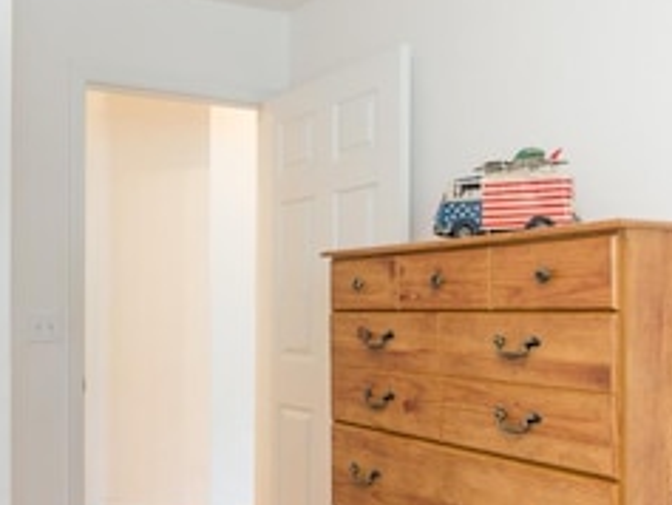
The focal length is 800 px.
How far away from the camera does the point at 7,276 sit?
1958 mm

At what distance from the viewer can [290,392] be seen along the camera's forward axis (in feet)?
10.4

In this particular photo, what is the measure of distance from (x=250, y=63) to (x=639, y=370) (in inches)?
86.7

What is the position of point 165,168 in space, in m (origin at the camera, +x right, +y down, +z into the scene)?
(-1.05, -0.50, 4.84)

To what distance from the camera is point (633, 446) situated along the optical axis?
1.64m

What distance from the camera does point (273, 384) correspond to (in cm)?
328

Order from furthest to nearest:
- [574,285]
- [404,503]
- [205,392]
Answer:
[205,392]
[404,503]
[574,285]

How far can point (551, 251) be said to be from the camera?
1773mm

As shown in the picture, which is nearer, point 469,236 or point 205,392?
point 469,236

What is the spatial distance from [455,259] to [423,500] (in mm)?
583

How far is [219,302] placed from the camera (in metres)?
4.72

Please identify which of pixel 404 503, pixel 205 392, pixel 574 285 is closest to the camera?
pixel 574 285

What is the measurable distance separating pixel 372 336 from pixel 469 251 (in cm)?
39

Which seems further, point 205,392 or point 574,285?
point 205,392

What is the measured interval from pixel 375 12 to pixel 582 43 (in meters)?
0.90

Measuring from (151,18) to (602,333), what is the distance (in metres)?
2.18

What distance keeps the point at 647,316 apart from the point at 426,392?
0.54 m

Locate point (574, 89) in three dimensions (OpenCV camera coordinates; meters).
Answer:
(0.59, -0.42, 2.39)

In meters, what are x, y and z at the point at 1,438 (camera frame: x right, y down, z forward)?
(-0.86, 0.48, 1.91)

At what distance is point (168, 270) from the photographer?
15.7ft

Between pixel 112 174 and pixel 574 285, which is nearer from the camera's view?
pixel 574 285

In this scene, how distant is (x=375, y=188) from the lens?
2.85m

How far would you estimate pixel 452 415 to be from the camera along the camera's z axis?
1.95 metres
